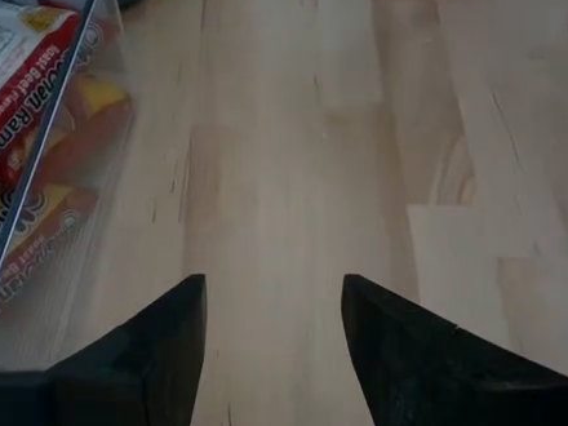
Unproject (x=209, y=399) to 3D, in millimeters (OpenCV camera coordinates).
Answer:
(-41, 102, 222)

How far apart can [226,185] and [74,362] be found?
21.9 cm

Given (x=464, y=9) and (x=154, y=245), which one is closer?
(x=154, y=245)

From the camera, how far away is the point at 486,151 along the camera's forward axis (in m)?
0.299

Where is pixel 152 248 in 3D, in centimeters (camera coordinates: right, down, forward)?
(-8.2, 2.2, 25.4)

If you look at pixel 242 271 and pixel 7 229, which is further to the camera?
pixel 242 271

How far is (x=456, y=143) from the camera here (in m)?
0.300

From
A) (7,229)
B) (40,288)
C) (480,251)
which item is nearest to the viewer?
(7,229)

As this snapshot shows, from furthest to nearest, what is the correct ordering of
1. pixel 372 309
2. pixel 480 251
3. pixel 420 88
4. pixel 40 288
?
pixel 420 88 → pixel 480 251 → pixel 40 288 → pixel 372 309

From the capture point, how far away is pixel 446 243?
27.0cm

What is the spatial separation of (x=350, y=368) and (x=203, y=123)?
0.187 meters

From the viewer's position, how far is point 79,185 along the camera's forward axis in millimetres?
254

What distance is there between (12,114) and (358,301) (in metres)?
0.189

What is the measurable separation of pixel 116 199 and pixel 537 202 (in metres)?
0.274

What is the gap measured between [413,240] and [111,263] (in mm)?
188

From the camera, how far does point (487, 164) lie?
29.5 centimetres

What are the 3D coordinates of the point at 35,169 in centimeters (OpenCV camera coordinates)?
(-10.1, -1.8, 16.1)

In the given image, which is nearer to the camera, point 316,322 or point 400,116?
point 316,322

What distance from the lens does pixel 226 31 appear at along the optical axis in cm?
33.0

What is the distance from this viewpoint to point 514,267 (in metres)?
0.267

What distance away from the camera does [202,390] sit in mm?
223

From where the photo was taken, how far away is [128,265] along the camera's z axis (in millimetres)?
248

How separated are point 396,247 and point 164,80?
203mm
